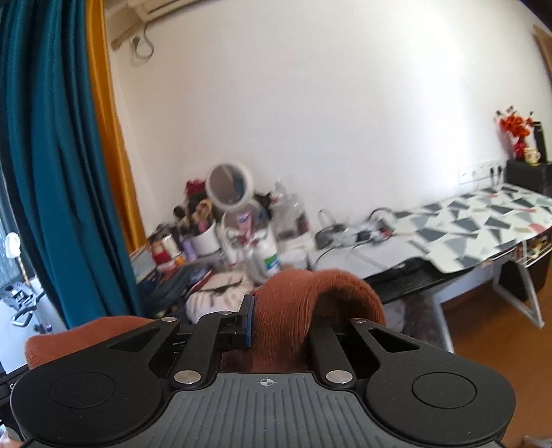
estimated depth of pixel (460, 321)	1250 mm
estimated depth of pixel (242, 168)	1184 mm
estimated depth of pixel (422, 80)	981 mm
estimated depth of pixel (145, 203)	1334 mm
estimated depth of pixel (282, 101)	1145 mm
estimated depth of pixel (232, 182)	1193 mm
